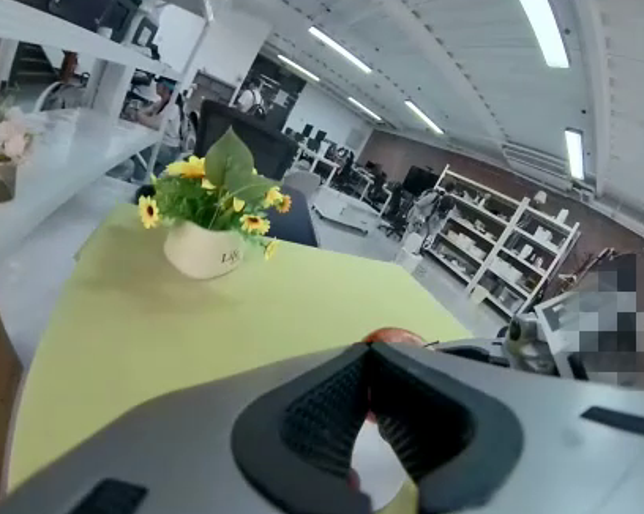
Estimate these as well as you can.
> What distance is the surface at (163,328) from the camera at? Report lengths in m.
0.252 m.
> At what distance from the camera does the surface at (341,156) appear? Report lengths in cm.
431.8 cm.
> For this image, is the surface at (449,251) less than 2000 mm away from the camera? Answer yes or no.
No.
